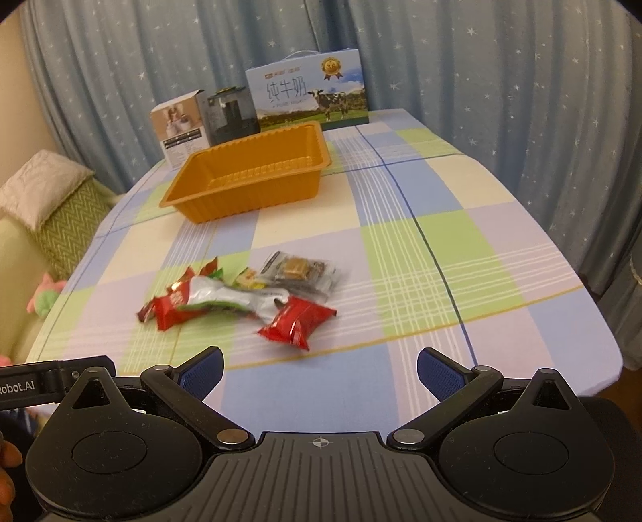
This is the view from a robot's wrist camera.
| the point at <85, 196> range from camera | 40.7 inches |
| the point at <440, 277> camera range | 11.7 inches |
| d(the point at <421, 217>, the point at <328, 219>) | 4.9 inches |
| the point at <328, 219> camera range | 16.0 inches |
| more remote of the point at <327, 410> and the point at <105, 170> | The point at <105, 170> |
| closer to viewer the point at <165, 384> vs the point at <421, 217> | The point at <165, 384> |
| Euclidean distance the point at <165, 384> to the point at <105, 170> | 66.6 inches |
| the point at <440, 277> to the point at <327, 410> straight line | 7.0 inches |
